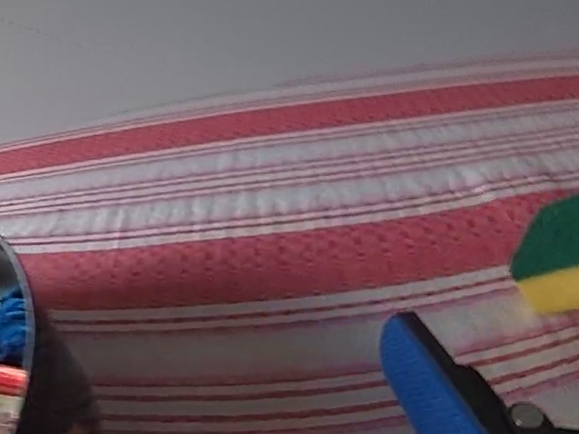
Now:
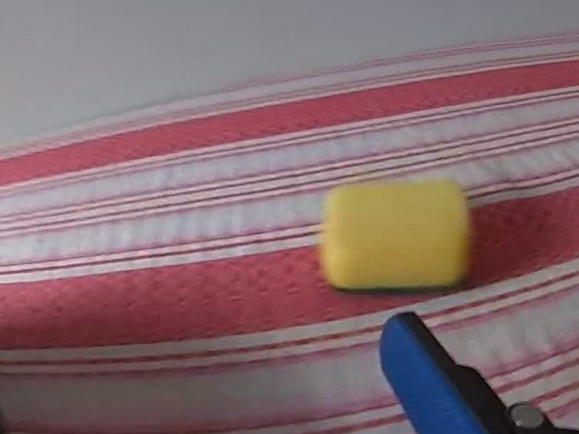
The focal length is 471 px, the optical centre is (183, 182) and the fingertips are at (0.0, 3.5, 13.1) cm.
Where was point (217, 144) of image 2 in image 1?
[279, 132]
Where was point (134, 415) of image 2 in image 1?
[220, 367]
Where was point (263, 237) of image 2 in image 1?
[330, 214]
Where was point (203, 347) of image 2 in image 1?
[283, 307]
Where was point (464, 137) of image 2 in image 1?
[505, 136]
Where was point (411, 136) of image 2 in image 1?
[458, 132]
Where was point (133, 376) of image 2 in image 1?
[216, 332]
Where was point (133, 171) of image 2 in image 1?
[199, 154]
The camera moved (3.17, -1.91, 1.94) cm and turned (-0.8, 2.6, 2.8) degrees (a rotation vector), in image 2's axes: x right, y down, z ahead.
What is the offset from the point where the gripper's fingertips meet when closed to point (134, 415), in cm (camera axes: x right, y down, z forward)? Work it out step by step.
Same point in image 1: (220, 367)
Lens distortion: too large to triangulate
Depth by eye ≈ 17.8 cm
Right of the camera ≈ -2.0 cm
Down from the camera ≈ 9.7 cm
From the fingertips = (right, down, depth) − fingertips = (-2.0, 9.7, 17.8) − (0.0, 3.5, 13.1) = (-2.0, 6.2, 4.7) cm
Between the fingers? no
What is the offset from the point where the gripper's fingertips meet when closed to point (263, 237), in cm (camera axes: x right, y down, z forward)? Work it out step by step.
Same point in image 1: (330, 214)
Lens distortion: too large to triangulate
Depth by eye ≈ 25.0 cm
Right of the camera = (x − centre x) × depth / focal length = (263 − 183) × 25.0 / 471 = 4.2 cm
Down from the camera = (y − centre y) × depth / focal length = (237 − 182) × 25.0 / 471 = 2.9 cm
From the fingertips = (right, down, depth) − fingertips = (4.2, 2.9, 25.0) − (0.0, 3.5, 13.1) = (4.2, -0.6, 11.9) cm
Between the fingers? no
